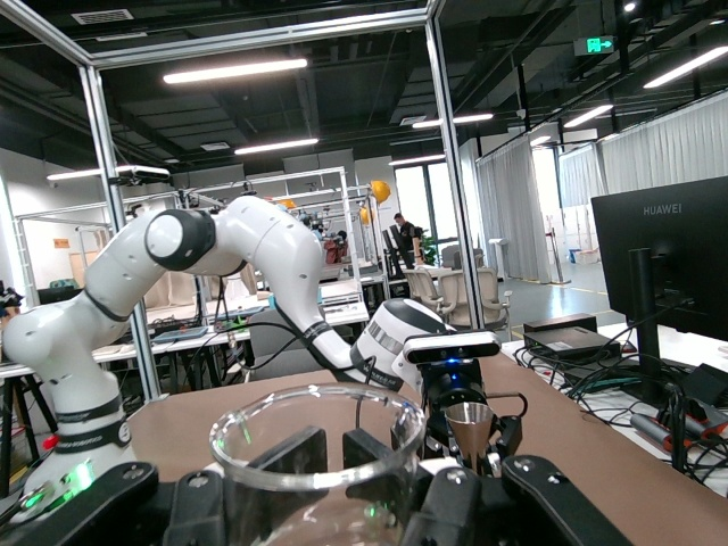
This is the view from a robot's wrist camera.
the metal cup physical width (cm): 4.1
